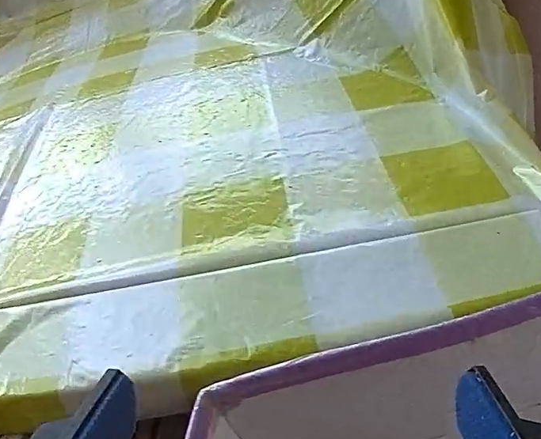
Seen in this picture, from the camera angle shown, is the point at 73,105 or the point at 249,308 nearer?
the point at 249,308

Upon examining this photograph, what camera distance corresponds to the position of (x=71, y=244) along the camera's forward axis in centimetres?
26.0

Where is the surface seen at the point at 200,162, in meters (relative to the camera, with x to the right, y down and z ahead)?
(-0.043, -0.035, 0.298)

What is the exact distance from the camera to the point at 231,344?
194mm

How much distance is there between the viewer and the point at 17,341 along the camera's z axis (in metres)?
0.212

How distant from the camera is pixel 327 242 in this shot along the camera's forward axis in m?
0.228

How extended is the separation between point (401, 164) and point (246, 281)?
113 mm

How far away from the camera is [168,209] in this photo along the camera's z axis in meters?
0.268

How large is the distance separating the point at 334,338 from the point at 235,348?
0.040m

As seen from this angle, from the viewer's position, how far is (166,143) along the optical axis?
0.322m

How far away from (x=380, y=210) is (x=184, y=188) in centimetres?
11.3

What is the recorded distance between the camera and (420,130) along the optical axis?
11.37 inches

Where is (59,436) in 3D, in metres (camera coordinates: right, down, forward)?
(-0.043, 0.043, 0.085)

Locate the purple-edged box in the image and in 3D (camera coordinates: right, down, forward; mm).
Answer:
(454, 359), at (79, 60, 193)

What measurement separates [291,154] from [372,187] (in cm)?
5.8

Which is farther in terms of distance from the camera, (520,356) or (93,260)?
(93,260)

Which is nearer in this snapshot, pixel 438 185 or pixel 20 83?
pixel 438 185

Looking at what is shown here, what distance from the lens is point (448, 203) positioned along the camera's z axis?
0.236m
